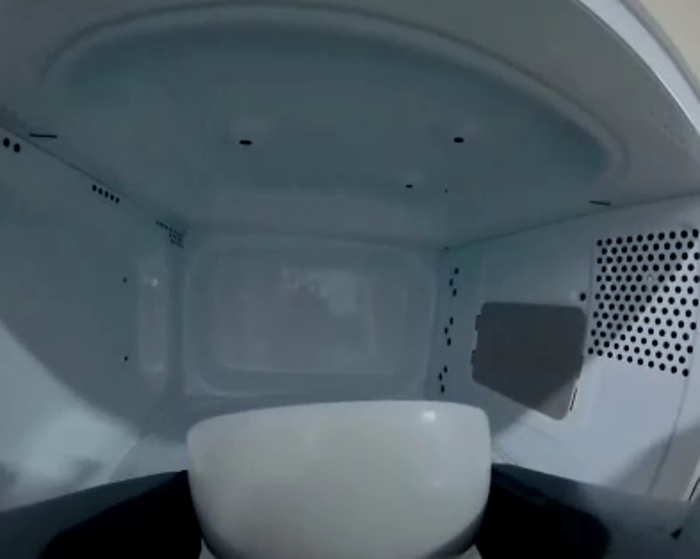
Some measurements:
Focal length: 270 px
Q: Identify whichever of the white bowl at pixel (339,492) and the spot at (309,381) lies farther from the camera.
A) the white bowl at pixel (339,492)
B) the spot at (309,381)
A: B
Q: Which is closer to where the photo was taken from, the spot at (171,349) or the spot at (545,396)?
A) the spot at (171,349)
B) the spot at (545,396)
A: B
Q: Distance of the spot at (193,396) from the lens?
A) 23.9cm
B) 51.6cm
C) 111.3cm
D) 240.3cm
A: A
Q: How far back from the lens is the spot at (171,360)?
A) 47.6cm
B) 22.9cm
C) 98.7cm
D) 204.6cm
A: B
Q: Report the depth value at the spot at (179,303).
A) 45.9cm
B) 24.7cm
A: B
